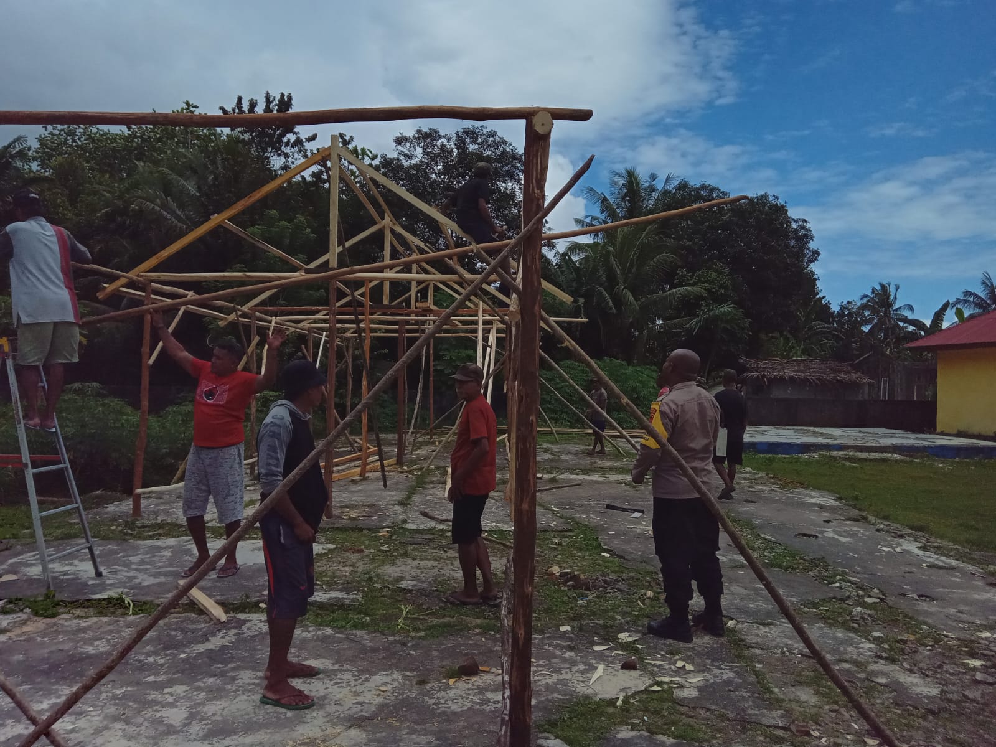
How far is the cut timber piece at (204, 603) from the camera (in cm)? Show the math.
Opposite edges: (190, 589), (225, 622)
Real size ≈ 29.3 cm
Size in pixels = √((225 − 190)² + (622 − 589)²) = 48 px
Focal length ≈ 690 px
Depth = focal length × real size / size in pixels = 690 × 29.3 / 48 = 421.2 cm
